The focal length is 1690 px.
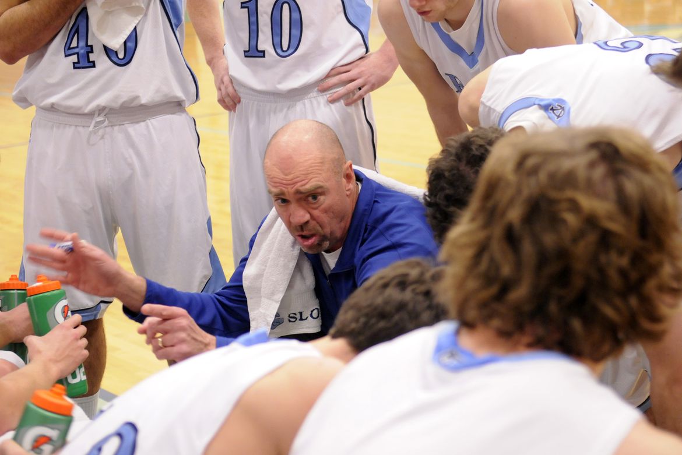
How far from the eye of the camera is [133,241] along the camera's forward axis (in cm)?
572

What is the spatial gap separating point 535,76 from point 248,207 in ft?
8.63

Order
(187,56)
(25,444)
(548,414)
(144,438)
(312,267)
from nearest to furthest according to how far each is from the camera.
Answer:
1. (548,414)
2. (144,438)
3. (25,444)
4. (312,267)
5. (187,56)

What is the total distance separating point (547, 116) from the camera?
341 centimetres

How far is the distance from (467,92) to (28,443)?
158cm

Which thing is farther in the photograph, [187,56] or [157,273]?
[187,56]

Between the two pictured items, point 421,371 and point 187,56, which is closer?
point 421,371

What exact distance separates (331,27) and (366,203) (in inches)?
60.9

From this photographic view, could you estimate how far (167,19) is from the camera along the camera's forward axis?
568 centimetres

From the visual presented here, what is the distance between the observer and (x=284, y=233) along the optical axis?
457 cm

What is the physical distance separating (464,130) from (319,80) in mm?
553

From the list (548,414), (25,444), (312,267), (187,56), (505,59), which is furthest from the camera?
(187,56)

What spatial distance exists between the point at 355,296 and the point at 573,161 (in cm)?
85

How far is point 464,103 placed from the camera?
3.85 metres

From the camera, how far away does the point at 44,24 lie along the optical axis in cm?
526

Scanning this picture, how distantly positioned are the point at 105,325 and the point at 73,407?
192 inches

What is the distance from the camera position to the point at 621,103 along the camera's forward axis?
135 inches

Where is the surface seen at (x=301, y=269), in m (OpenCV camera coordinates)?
(-0.11, 0.11, 4.58)

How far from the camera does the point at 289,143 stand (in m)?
4.47

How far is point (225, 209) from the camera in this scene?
1048 centimetres

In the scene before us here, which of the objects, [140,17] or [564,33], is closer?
[564,33]

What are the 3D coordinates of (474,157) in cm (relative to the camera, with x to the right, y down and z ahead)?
(29, -15, 362)

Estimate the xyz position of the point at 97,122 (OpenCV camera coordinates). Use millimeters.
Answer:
(-800, -347, 5555)
